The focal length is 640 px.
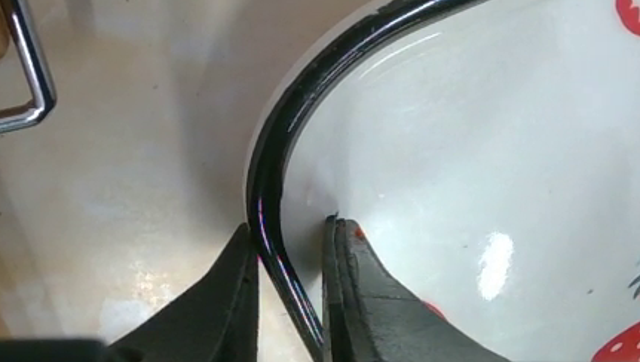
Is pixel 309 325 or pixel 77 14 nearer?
pixel 77 14

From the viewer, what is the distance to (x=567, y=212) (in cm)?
17.7

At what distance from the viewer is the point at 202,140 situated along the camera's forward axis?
132 mm

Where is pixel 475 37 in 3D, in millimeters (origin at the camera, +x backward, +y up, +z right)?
(-132, 30, 32)

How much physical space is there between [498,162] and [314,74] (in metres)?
0.056

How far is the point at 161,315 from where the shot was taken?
0.093 m

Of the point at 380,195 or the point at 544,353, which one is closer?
the point at 380,195

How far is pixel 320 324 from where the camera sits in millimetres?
168

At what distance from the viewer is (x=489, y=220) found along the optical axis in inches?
6.66

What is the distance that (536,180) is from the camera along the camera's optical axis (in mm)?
164

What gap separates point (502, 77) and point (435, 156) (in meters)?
0.023

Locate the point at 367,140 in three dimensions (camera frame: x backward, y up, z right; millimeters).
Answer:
(-141, 9, 10)

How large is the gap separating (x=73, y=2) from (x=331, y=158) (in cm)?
6.2

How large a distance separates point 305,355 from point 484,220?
0.221 ft

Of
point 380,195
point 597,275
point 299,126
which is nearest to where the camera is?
point 299,126

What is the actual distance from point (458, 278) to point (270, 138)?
78mm

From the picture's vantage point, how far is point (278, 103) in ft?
0.426

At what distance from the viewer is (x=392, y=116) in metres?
0.139

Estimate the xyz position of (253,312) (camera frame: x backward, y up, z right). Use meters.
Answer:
(-0.129, -0.026, -0.014)

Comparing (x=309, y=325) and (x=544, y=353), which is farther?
(x=544, y=353)

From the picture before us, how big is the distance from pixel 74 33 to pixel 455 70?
7.6cm

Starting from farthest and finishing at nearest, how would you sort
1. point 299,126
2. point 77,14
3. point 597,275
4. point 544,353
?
point 544,353, point 597,275, point 299,126, point 77,14

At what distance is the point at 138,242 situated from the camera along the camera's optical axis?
145 mm
